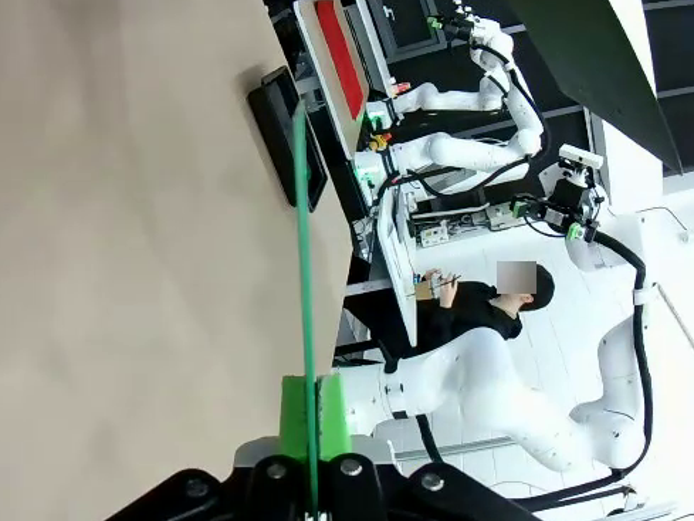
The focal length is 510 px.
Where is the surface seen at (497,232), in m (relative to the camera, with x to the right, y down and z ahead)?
(1.476, -0.279, 4.894)

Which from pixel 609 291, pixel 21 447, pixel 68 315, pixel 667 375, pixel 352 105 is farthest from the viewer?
pixel 609 291

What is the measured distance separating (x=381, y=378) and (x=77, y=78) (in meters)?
0.760

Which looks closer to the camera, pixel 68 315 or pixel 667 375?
pixel 68 315

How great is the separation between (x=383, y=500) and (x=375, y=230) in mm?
1965

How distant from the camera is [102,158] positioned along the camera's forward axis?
1.065 ft

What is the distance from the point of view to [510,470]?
276.4 centimetres

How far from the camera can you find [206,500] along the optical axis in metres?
0.095

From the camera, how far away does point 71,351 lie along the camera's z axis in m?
0.261

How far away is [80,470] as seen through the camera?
0.241 metres

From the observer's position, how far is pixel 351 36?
8.255ft

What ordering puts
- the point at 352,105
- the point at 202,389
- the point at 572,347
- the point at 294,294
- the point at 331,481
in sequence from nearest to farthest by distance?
1. the point at 331,481
2. the point at 202,389
3. the point at 294,294
4. the point at 352,105
5. the point at 572,347

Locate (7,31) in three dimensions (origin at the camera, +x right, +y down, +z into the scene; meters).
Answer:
(-0.204, -0.141, 0.243)

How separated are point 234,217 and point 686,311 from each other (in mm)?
3731

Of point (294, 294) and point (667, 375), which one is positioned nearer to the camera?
point (294, 294)

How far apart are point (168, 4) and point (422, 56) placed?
14.197 feet

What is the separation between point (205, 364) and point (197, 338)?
0.022 m

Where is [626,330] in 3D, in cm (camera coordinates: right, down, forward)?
(56.4, 13.7, 92.5)

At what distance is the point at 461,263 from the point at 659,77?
8.749ft

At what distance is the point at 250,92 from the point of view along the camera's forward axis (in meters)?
0.621

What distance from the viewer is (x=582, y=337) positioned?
3.380 m

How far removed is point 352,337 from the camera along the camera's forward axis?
121.47 inches

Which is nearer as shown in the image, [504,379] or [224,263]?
[224,263]
